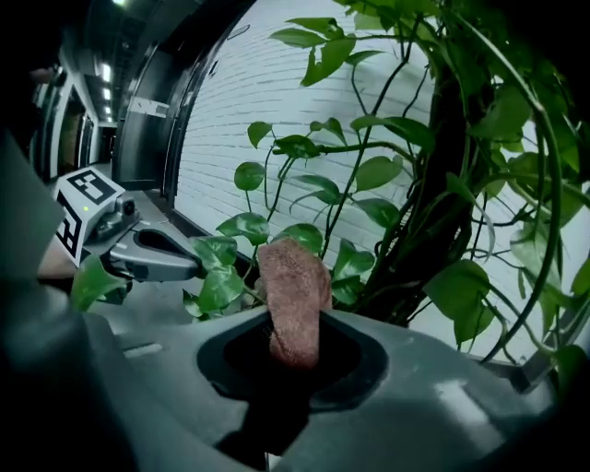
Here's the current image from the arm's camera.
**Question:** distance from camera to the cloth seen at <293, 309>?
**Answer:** Approximately 3.1 inches

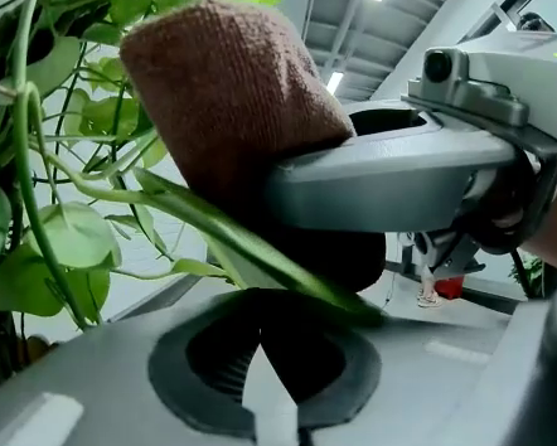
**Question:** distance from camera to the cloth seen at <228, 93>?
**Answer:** Approximately 1.8 inches

